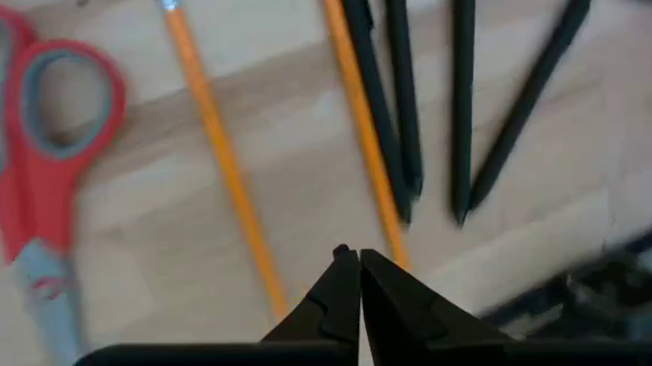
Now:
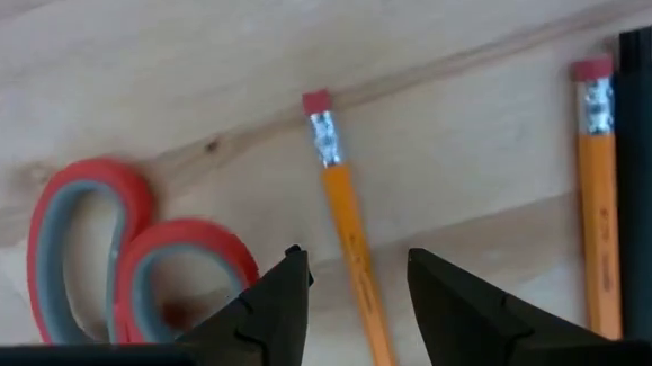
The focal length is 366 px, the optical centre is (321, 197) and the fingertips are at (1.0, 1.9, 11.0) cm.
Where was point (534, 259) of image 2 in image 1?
[314, 85]
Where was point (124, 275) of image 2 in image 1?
[11, 88]
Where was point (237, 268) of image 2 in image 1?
[109, 86]
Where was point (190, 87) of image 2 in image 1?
out of view
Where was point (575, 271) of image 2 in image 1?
[342, 94]
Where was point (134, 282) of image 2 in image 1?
[20, 93]
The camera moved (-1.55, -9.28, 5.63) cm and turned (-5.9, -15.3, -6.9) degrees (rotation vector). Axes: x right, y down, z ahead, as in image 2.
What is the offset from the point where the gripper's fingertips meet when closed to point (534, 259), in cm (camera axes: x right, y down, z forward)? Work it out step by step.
Match in image 1: (314, 85)
Lens distortion: small
Corrected for the turn = (314, 85) rotated by (5.9, 15.3, 6.9) degrees = (432, 43)
Disparity in y = 43 - 259 = -216 px
Pixels from centre = 43 - 197 = -154 px
Depth = (focal length * move down - pixels from centre * move ahead) / disparity = (366 * (-9.28) - (-154) * 5.63) / (-216) = (-3396.48 - (-867.02)) / (-216) = -2529.46 / (-216) = 11.7 cm
Right of the camera = (x - centre x) * depth / focal length = (534 - 321) * 11.7 / 366 = 6.8 cm
Down from the camera = (y - centre y) * depth / focal length = (259 - 197) * 11.7 / 366 = 2.0 cm
Offset = (right, down, depth) - fingertips = (6.8, 2.0, 11.7) - (1.0, 1.9, 11.0) = (5.8, 0.1, 0.7) cm
If I closed now, would that point be between the fingertips? no
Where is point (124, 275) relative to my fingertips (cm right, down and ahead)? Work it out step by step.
Match in image 1: (11, 88)
Lens distortion: small
Corrected for the turn = (11, 88) rotated by (5.9, 15.3, 6.9) degrees = (157, 39)
Disparity in y = 39 - 275 = -236 px
Pixels from centre = 39 - 197 = -158 px
Depth = (focal length * move down - pixels from centre * move ahead) / disparity = (366 * (-9.28) - (-158) * 5.63) / (-236) = (-3396.48 - (-889.54)) / (-236) = -2506.94 / (-236) = 10.6 cm
Right of the camera = (x - centre x) * depth / focal length = (124 - 321) * 10.6 / 366 = -5.7 cm
Down from the camera = (y - centre y) * depth / focal length = (275 - 197) * 10.6 / 366 = 2.3 cm
Offset = (right, down, depth) - fingertips = (-5.7, 2.3, 10.6) - (1.0, 1.9, 11.0) = (-6.7, 0.4, -0.4) cm
If I closed now, would that point be between the fingertips? no
